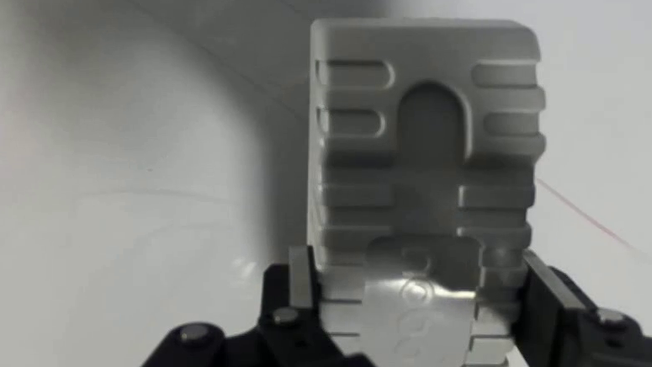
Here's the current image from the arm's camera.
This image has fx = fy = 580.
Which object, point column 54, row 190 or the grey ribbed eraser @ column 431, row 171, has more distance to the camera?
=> Point column 54, row 190, it's more distant.
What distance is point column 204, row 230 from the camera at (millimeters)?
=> Somewhere near 246 mm.
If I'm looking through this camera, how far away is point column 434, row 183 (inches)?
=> That's 5.8 in.
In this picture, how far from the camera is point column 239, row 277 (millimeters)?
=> Around 249 mm.
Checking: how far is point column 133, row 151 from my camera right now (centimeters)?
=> Looks like 24.0 cm.
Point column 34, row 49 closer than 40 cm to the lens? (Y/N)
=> Y
